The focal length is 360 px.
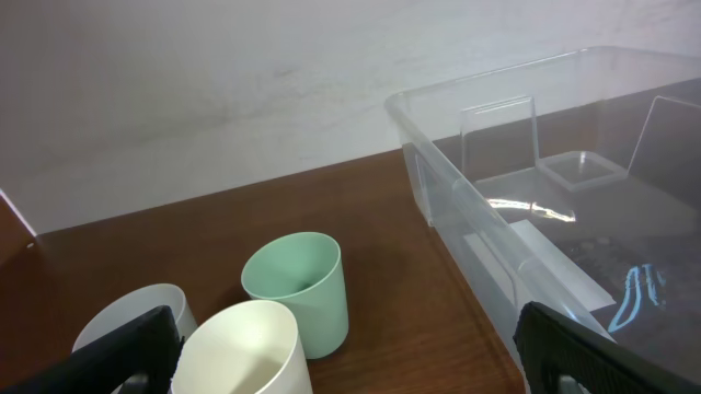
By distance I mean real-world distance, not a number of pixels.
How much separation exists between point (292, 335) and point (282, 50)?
44.9cm

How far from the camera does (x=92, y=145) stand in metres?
0.577

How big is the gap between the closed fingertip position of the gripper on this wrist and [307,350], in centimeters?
21.2

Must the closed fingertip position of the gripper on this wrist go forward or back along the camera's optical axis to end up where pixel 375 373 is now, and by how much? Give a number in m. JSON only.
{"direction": "forward", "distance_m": 0.178}

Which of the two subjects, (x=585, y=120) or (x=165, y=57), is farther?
(x=165, y=57)

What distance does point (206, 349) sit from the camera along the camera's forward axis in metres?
0.233

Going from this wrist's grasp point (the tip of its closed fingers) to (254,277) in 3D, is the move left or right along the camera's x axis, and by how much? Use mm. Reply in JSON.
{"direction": "left", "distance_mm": 77}

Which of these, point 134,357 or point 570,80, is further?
point 570,80

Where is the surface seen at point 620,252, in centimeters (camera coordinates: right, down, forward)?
(24.5, 4.9, 31.9)

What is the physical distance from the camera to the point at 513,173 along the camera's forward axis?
0.473m

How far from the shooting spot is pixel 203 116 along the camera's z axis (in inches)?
22.60

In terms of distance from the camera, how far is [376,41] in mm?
551

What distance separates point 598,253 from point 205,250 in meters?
0.453

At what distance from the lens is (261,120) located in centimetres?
58.7

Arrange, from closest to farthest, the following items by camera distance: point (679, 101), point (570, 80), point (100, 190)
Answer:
point (679, 101), point (570, 80), point (100, 190)

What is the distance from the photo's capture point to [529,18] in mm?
558

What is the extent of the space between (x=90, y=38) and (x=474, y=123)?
0.554 metres

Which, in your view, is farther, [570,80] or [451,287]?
[570,80]

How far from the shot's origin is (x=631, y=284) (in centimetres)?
28.8

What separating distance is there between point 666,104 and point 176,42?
2.005 ft

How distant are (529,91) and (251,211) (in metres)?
0.420

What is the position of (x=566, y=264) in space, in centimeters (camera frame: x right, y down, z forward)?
(19.5, 6.0, 32.0)

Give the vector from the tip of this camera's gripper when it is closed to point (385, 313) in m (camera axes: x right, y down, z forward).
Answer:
(0.032, 0.071, 0.227)

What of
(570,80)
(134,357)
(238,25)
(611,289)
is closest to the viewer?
(134,357)

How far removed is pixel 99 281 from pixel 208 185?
225 millimetres

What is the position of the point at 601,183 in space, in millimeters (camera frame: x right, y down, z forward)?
(291, -18, 409)

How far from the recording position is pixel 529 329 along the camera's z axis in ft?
0.296
